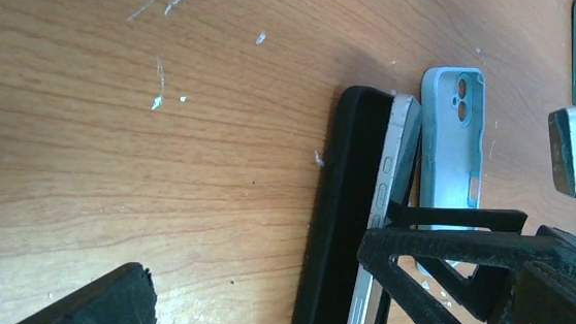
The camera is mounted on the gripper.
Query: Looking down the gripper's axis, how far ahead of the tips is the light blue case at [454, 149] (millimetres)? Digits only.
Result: 207
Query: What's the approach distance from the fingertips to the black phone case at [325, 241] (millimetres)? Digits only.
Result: 92
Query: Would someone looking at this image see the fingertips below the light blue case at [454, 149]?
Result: yes
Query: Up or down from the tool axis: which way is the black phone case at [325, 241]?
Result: down
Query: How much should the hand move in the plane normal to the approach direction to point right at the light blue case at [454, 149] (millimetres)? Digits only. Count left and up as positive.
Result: -94, -65
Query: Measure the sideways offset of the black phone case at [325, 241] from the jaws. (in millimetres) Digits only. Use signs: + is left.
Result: +3
